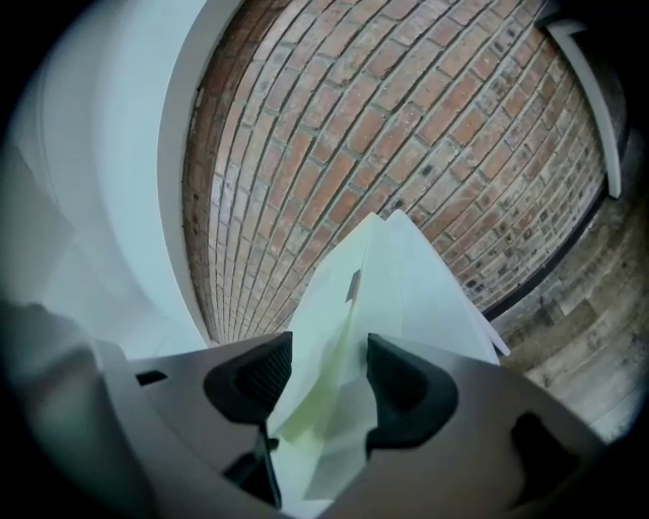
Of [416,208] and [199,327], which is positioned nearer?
[416,208]

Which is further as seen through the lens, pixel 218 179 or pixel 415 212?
pixel 218 179

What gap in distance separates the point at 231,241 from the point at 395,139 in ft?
2.180

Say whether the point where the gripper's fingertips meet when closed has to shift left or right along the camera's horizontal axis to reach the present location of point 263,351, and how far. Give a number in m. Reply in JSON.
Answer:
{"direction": "left", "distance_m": 0.025}

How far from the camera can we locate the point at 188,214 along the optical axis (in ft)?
1.808

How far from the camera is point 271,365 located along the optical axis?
0.068 meters

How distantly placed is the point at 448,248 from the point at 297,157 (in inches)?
19.64

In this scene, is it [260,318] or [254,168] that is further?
[260,318]

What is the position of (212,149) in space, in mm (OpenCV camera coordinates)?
(-379, -362, 367)

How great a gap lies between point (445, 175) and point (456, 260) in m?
0.261

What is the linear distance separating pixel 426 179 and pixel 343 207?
0.225 m

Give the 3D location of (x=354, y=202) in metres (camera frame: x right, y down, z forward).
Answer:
(0.071, -0.152, 0.389)

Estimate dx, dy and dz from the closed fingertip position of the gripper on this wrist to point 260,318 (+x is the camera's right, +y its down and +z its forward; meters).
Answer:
(-0.435, 0.336, 0.811)

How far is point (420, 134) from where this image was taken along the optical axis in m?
0.258

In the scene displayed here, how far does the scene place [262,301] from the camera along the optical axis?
2.571 feet

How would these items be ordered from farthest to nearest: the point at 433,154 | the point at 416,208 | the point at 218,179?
the point at 218,179
the point at 416,208
the point at 433,154

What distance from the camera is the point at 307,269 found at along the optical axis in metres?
0.565

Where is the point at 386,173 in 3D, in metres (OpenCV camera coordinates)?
(0.143, -0.208, 0.330)

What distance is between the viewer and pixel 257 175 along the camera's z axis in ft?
1.312

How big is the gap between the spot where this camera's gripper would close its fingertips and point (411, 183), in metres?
0.387

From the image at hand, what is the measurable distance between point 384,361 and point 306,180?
1.376ft

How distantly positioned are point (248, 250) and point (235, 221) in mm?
130

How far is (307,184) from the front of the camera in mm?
389

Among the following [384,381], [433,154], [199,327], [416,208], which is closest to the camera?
[384,381]

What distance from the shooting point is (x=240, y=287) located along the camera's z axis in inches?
29.85

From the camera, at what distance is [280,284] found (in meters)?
0.655

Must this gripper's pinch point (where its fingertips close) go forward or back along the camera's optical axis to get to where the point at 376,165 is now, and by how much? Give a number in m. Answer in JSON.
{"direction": "forward", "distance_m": 0.218}
